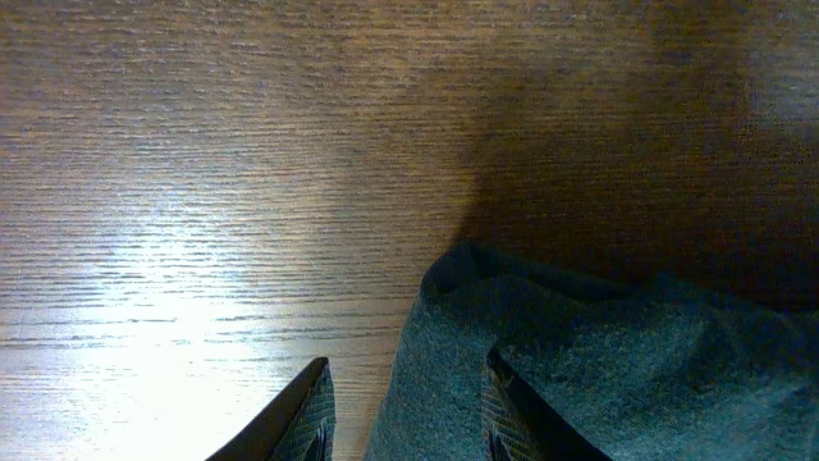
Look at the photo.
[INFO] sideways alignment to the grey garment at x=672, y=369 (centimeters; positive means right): +7.9
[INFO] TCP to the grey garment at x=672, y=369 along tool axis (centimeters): 2.2
